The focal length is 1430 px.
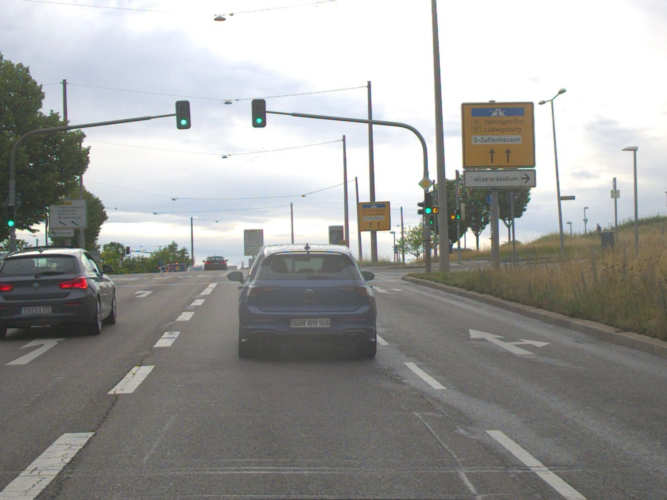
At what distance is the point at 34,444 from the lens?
10819 millimetres

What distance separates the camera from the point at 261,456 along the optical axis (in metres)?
10.1

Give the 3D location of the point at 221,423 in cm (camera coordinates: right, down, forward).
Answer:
(-93, 142, 1178)

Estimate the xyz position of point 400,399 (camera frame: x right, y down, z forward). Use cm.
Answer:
(63, 141, 1356)

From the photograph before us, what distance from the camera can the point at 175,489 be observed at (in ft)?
28.3

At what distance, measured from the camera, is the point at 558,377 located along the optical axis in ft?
50.7

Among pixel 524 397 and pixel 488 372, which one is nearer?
pixel 524 397

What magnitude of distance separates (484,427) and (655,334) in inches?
341

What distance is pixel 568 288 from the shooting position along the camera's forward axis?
88.9ft

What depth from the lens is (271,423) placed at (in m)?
11.9

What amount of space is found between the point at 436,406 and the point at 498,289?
21049 mm

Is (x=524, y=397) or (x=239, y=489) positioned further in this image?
(x=524, y=397)

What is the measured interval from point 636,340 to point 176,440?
10477 millimetres

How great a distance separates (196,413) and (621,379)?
5080 millimetres

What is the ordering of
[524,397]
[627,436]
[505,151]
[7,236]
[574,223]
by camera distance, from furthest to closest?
[574,223]
[7,236]
[505,151]
[524,397]
[627,436]

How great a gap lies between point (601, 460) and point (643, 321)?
1129cm

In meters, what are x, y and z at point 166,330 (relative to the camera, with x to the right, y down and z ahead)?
(-2.72, 1.30, 23.25)

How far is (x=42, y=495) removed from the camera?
28.3 feet

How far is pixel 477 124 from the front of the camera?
128ft

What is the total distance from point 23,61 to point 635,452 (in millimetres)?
54307

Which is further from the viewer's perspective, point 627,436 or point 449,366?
point 449,366

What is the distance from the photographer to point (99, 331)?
22.1 meters

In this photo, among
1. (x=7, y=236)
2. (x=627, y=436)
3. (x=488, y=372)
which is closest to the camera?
(x=627, y=436)
